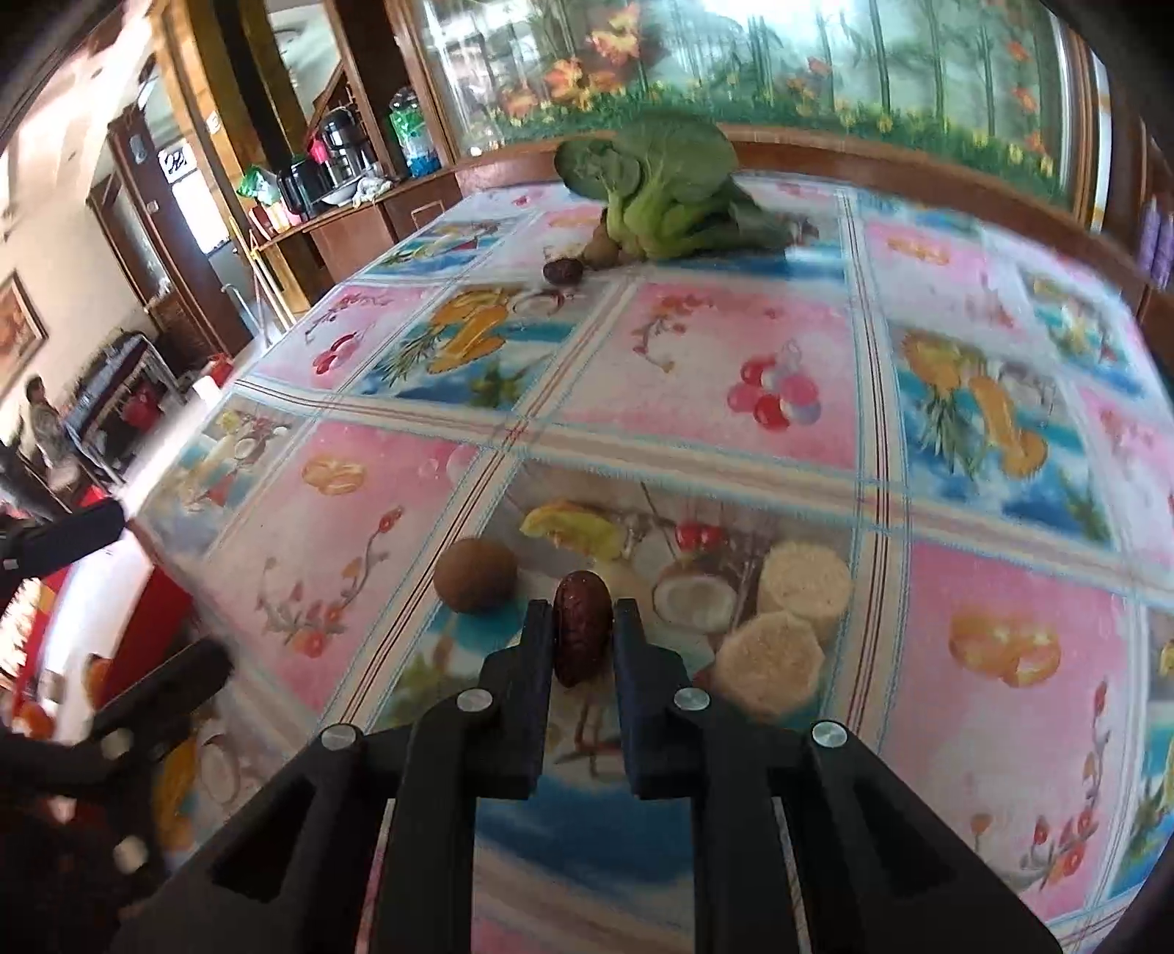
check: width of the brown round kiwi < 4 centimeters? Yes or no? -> Yes
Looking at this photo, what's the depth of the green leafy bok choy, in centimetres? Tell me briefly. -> 22.0 centimeters, roughly.
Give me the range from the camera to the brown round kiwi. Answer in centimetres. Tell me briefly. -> 12.8 centimeters.
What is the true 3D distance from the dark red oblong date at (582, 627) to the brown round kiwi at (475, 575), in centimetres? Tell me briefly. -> It's about 3.7 centimeters.
